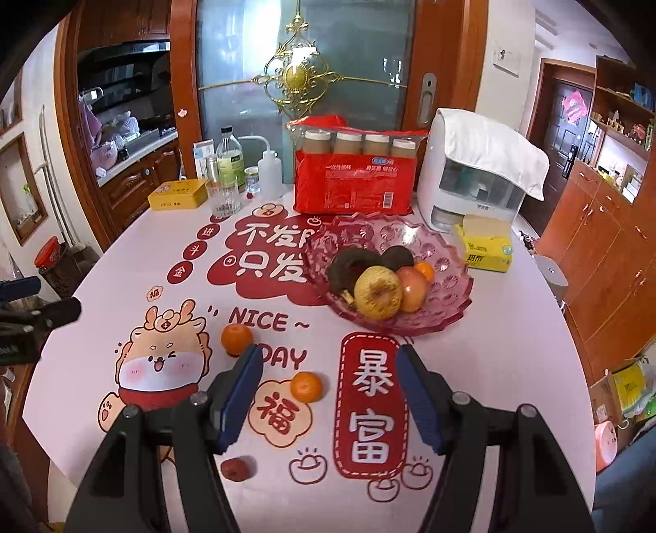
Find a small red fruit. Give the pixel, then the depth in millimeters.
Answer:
(234,469), 196 millimeters

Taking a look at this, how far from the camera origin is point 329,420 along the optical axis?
26.7cm

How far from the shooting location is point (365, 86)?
1.627 ft

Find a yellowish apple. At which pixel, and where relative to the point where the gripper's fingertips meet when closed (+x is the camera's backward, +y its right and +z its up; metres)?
[376, 292], offset (-0.182, 0.059, 0.024)

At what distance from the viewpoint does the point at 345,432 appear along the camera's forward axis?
258 millimetres

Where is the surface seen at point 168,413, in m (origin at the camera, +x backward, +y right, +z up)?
(-0.064, -0.055, -0.045)

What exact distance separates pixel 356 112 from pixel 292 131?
0.234 meters

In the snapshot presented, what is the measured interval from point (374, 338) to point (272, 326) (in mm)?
149

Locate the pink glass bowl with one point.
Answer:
[446,279]

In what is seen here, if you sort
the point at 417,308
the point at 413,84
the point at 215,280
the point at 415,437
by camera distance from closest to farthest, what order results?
the point at 415,437 → the point at 417,308 → the point at 215,280 → the point at 413,84

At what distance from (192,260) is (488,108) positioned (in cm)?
80.6

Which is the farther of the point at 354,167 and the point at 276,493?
the point at 354,167

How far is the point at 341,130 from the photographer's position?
1.508ft

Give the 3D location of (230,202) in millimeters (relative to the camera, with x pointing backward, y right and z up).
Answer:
(-544, -233, 189)

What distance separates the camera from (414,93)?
475mm

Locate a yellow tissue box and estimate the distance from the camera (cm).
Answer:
[487, 246], 44.4 cm

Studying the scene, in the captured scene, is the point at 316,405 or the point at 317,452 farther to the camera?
the point at 316,405

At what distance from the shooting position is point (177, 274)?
417 millimetres

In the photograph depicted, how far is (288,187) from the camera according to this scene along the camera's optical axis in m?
0.664

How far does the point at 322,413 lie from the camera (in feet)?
0.899

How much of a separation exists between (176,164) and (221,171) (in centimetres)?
136.2
